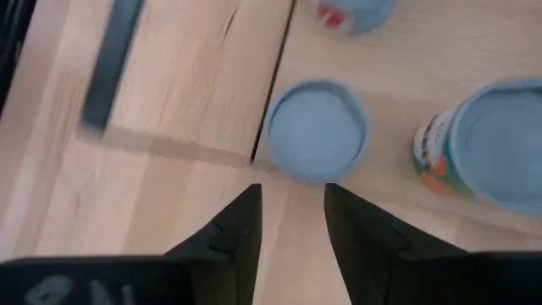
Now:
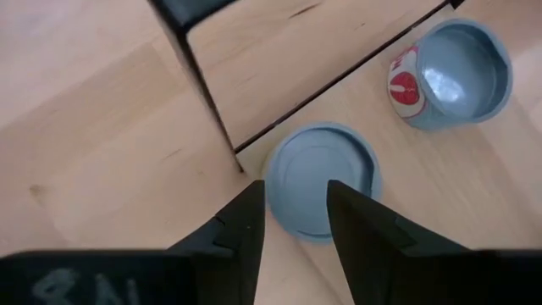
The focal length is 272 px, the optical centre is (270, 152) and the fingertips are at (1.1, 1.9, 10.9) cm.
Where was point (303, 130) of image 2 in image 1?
[278, 103]
